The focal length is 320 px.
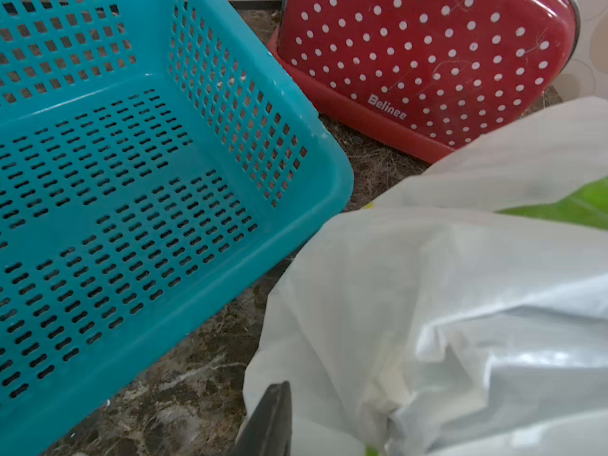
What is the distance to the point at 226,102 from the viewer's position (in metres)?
0.276

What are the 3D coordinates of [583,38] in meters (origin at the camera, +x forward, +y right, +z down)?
(0.508, 0.499, -0.316)

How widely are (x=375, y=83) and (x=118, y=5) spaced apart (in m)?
0.226

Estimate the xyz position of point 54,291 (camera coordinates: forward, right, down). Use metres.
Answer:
(0.249, -0.177, 0.042)

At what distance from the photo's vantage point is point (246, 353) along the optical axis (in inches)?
10.41

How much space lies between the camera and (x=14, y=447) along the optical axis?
14.2 cm

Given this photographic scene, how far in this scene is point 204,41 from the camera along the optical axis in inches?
10.38

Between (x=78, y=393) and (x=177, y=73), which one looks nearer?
(x=78, y=393)

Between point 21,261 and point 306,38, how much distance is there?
28.1 cm

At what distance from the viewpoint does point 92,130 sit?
0.974 ft

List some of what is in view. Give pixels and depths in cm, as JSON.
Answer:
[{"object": "toaster", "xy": [423, 45], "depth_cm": 25.8}]

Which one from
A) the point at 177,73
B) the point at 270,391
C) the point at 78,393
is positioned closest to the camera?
the point at 270,391

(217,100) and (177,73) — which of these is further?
(177,73)

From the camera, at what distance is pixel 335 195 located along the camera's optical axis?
21.0cm

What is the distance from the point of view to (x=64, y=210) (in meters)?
0.270

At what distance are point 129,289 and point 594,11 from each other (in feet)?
2.544

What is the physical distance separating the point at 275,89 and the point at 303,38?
10.0cm

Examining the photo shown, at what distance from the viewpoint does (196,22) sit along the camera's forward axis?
26.0cm
